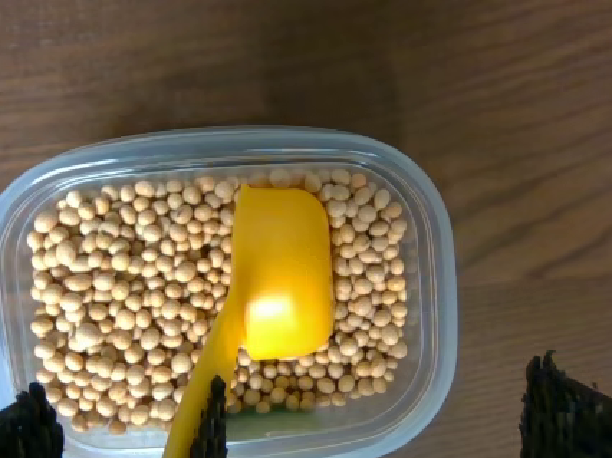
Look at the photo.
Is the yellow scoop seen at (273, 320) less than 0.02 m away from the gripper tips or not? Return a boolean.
false
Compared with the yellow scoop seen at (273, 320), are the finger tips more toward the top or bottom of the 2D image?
bottom
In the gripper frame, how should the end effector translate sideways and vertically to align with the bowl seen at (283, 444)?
right by 2 mm and down by 61 mm
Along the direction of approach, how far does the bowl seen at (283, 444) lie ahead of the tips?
54 mm
